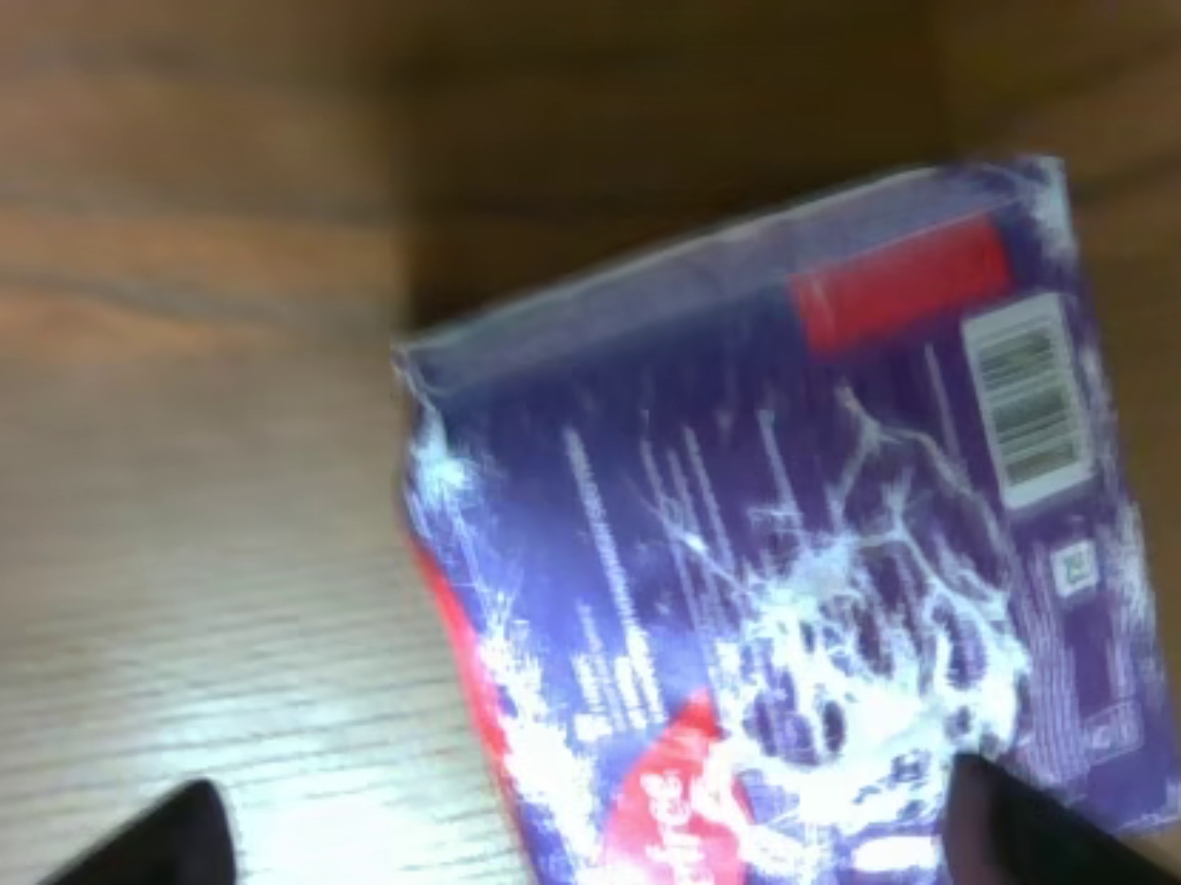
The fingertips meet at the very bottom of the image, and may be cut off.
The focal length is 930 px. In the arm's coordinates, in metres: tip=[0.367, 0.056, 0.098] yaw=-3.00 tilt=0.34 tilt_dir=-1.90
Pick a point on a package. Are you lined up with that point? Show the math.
Package: at (772, 510)
Going straight down, the gripper lands at: (510, 684)
Error right in the picture ≈ 0.041 m
Error up in the picture ≈ 0.027 m
Picture right, in the arm's axes = (cos(yaw), sin(yaw)) = (cos(-3.00), sin(-3.00)) = (-0.990, -0.141)
Picture up, in the arm's axes = (-sin(yaw), cos(yaw)) = (0.141, -0.990)
Move = error right × picture right + error up × picture up = 0.041 × (-0.990, -0.141) + 0.027 × (0.141, -0.990) = (-0.037, -0.033) m
Target = tip + move = (0.367, 0.056) + (-0.037, -0.033) = (0.330, 0.023) m
Distance to move = √((-0.037)² + (-0.033)²) = 0.050 m
Lined up (within 0.02 m)? 0.050 ≥ 0.02, so no
